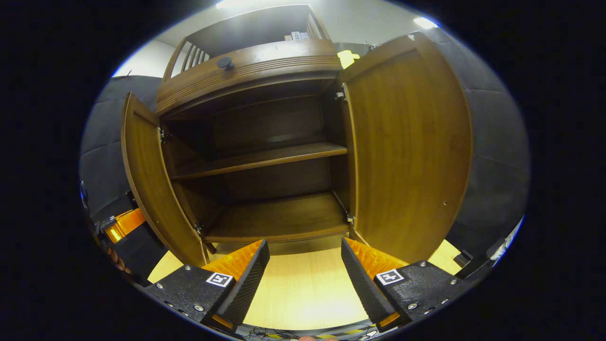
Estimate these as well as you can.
* **larger camera distance the brown wooden shoe cabinet at column 246, row 71 or the light wood floor at column 298, row 289:** the light wood floor
* **the point at column 198, row 219 camera distance:** 435 mm
* **camera range to the point at column 411, row 240:** 177 mm
* **foreground pick, the point at column 387, row 118 vs the point at column 228, row 257:** the point at column 228, row 257
* **the point at column 324, row 190 z-depth:** 766 mm
